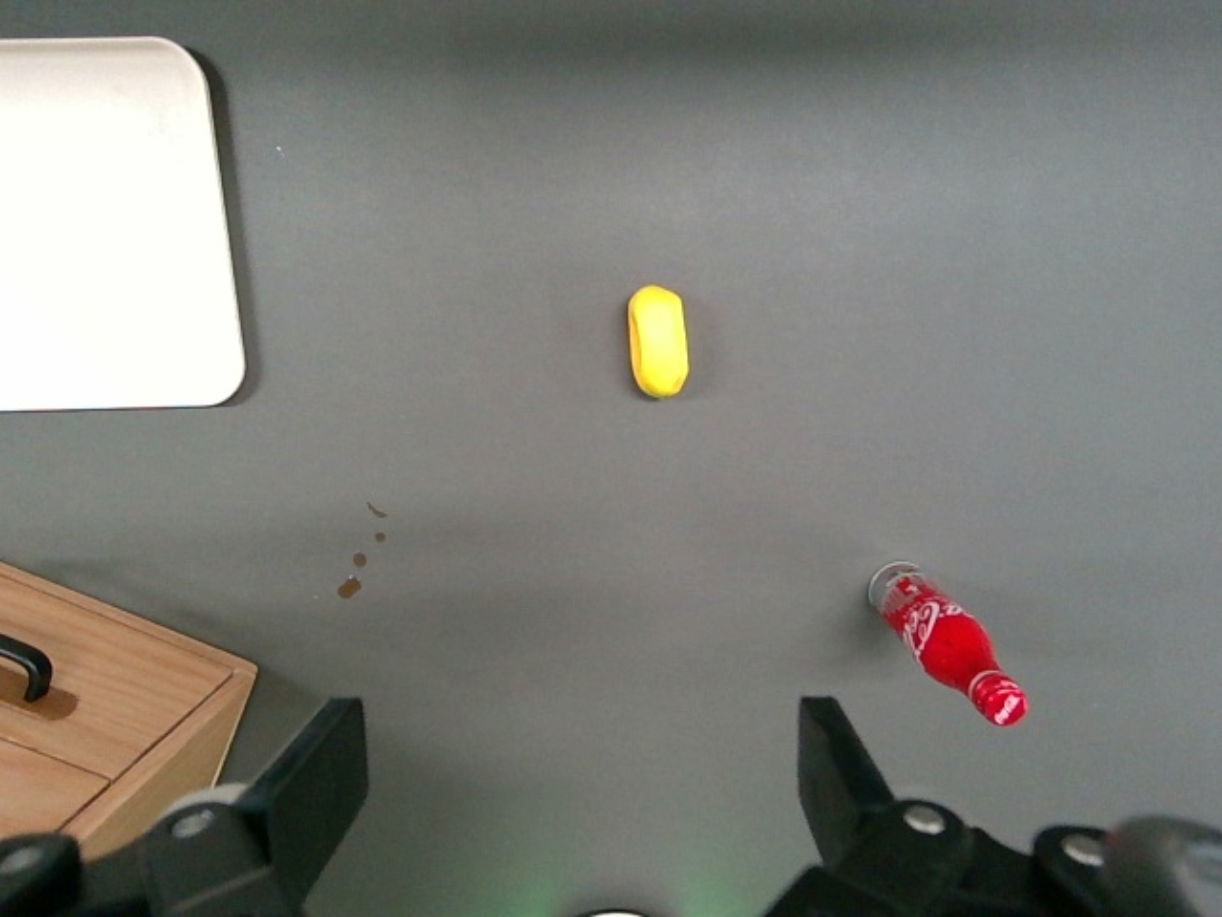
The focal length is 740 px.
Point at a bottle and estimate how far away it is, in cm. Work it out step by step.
Pixel: (948, 640)
Edge pixels: (925, 669), (975, 619)
Size in the image = √((975 − 925)² + (669 − 619)²) = 71 px
True size ≈ 4.9 cm
Depth = focal length × true size ÷ size in the image = 740 × 4.9 ÷ 71 = 51.1 cm
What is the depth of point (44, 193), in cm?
54.7
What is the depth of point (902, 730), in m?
0.651
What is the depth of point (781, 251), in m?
0.564
